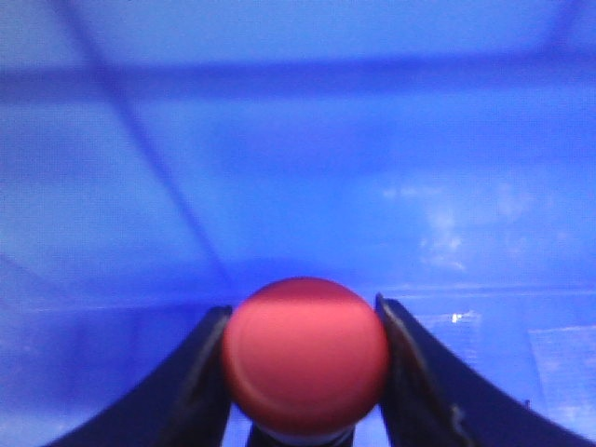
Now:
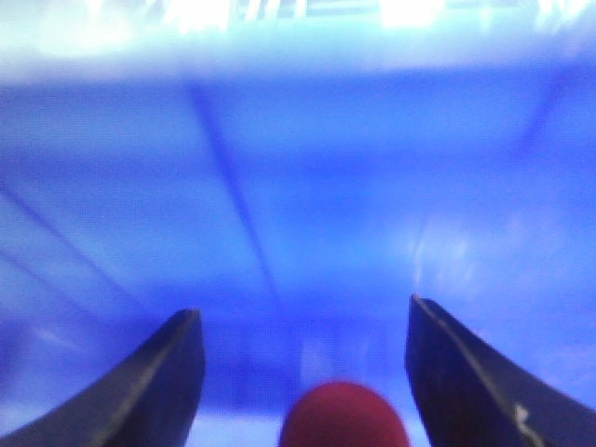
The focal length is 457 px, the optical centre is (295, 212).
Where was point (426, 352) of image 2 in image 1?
on the gripper
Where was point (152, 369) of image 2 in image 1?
on the gripper
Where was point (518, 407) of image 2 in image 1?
on the gripper
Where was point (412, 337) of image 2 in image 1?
on the gripper
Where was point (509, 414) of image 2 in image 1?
on the gripper
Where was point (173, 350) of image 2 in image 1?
on the gripper
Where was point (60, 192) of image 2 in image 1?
out of view
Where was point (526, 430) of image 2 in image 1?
on the gripper
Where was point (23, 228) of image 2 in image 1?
out of view
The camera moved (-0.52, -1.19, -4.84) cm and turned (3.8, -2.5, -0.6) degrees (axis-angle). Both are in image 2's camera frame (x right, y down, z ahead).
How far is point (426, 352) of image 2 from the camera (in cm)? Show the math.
Same point in image 1: it moves with the camera, so can't triangulate
Depth by eye ~ 10.1 cm
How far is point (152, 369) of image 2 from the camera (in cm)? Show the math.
Same point in image 1: it moves with the camera, so can't triangulate
Depth by eye ~ 8.4 cm
